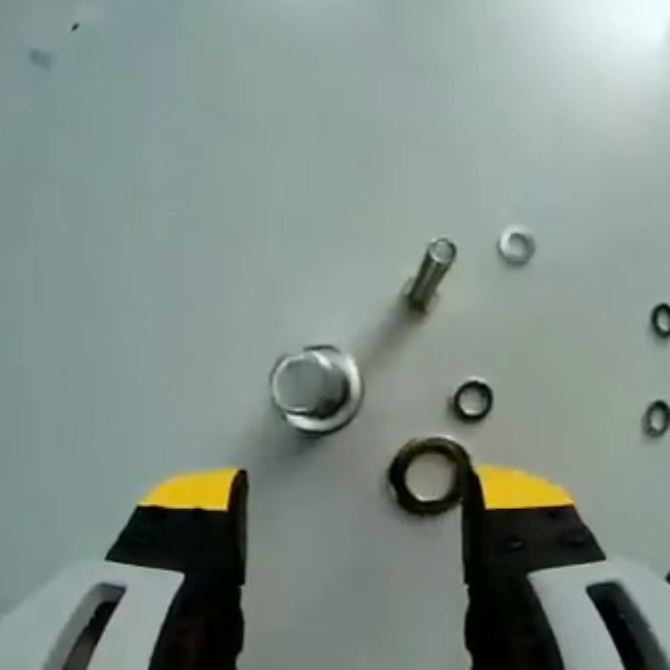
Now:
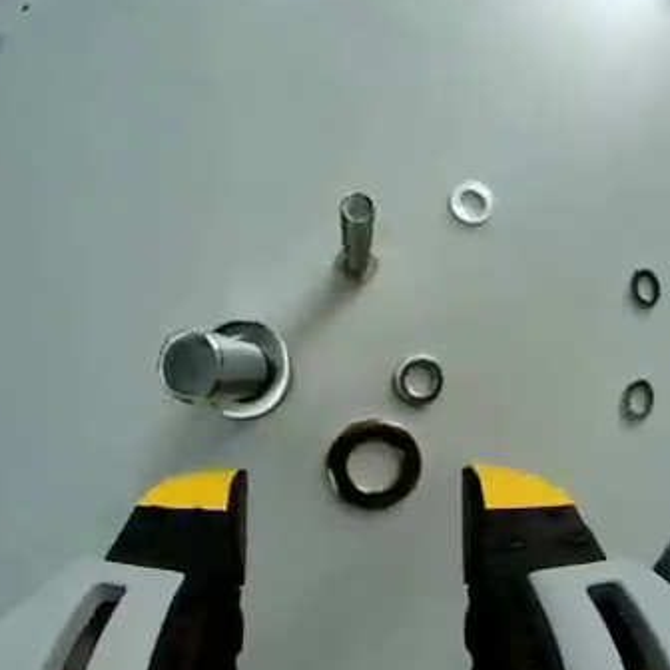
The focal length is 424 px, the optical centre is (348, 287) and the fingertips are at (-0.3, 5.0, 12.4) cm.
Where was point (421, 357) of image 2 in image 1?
[474, 380]
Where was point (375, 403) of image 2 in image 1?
[433, 420]
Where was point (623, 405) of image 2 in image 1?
[644, 423]
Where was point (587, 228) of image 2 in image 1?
[614, 267]
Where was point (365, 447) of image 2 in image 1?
[423, 459]
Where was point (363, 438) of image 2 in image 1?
[421, 451]
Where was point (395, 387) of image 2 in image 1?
[451, 406]
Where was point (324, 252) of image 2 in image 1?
[389, 285]
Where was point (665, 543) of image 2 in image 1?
out of view
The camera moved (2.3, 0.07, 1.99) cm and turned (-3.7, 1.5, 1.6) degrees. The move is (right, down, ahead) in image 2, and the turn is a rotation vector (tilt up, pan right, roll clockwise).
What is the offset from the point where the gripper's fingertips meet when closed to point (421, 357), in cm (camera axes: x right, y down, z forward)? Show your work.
Match in image 1: (474, 380)
Lens distortion: too large to triangulate
Estimated depth: about 16.3 cm
Right of the camera = (x - centre x) * depth / focal length = (421 - 348) * 16.3 / 424 = 2.8 cm
Down from the camera = (y - centre y) * depth / focal length = (357 - 287) * 16.3 / 424 = 2.7 cm
Offset = (right, down, depth) - fingertips = (2.8, 2.7, 16.3) - (-0.3, 5.0, 12.4) = (3.1, -2.3, 3.9) cm
Between the fingers? no
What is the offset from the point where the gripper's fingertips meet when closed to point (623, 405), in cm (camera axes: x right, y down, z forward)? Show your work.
Match in image 1: (644, 423)
Lens distortion: too large to triangulate
Estimated depth: about 15.7 cm
Right of the camera: about 12.4 cm
Down from the camera: about 5.3 cm
Offset = (right, down, depth) - fingertips = (12.4, 5.3, 15.7) - (-0.3, 5.0, 12.4) = (12.7, 0.3, 3.3) cm
Between the fingers? no
